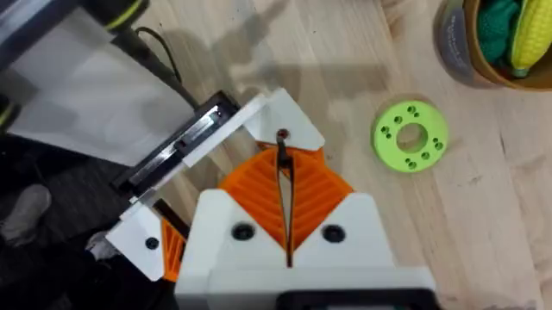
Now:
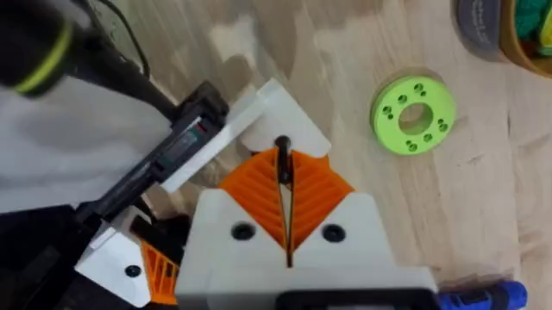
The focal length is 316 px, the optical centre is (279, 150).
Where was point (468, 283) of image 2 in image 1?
out of view
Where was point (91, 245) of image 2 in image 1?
[121, 216]
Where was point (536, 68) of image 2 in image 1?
[505, 80]
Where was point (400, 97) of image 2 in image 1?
[396, 118]
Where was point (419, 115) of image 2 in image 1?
[416, 137]
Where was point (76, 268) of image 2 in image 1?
[106, 236]
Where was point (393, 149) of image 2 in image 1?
[394, 166]
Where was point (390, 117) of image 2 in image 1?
[388, 136]
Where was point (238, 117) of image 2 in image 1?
[246, 106]
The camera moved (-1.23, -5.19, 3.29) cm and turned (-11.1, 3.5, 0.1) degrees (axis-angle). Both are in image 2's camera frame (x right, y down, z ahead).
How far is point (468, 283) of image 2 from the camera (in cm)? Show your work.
Same point in image 1: out of view, so can't triangulate
Depth by eye ≈ 45.2 cm
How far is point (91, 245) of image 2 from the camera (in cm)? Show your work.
Same point in image 1: (121, 216)
Lens distortion: small
Corrected for the turn = (121, 216) rotated by (11.1, -3.5, -0.1) degrees = (100, 155)
Shift in y = 155 - 245 = -90 px
Pixels from centre = 155 - 150 = 5 px
Depth = (focal length * move down - pixels from centre * move ahead) / shift = (316 * (-5.19) - 5 * 3.29) / (-90) = (-1640.04 - 16.45) / (-90) = -1656.49 / (-90) = 18.4 cm
